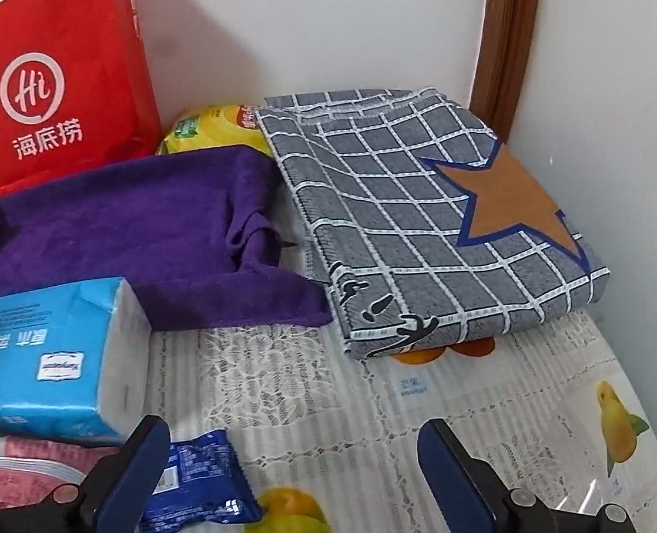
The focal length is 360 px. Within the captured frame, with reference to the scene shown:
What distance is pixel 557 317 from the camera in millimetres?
242

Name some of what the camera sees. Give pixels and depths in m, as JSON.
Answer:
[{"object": "blue tissue pack", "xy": [39, 360], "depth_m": 0.131}, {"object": "purple towel", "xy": [121, 237], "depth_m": 0.289}, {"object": "yellow packet", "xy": [215, 125], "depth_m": 0.378}, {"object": "star", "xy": [507, 199], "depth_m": 0.316}, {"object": "small blue packet", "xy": [198, 489], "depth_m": 0.134}]

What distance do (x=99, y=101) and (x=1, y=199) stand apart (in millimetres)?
182

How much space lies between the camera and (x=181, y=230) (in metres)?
0.294

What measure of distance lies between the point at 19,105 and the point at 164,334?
31.4cm

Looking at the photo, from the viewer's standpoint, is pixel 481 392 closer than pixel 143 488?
No

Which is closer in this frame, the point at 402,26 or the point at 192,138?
the point at 192,138

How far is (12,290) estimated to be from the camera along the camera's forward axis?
0.237 meters

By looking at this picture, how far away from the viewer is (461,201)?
0.324 metres

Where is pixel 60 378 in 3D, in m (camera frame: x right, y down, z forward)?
(-0.123, 0.047, 0.127)

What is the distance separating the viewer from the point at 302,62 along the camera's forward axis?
42.4 cm

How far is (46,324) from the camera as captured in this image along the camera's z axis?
14.5 centimetres

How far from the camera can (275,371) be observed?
20.6cm

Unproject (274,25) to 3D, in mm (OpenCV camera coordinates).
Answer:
(-57, -309, 381)

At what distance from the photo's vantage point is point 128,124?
313 millimetres

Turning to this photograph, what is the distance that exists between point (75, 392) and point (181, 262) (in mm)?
149

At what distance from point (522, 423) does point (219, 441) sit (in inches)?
7.10

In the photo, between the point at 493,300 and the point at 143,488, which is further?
the point at 493,300
